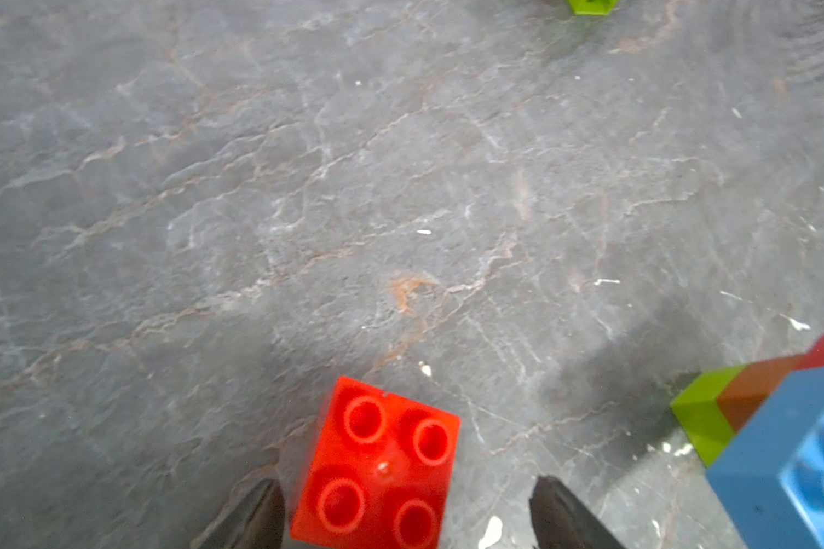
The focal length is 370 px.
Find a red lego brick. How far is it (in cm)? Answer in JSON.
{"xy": [375, 489], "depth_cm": 7.8}
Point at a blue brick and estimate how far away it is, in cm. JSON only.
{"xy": [813, 482], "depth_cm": 9.1}
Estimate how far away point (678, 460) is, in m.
0.15
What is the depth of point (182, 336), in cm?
11.2
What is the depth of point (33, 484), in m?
0.09
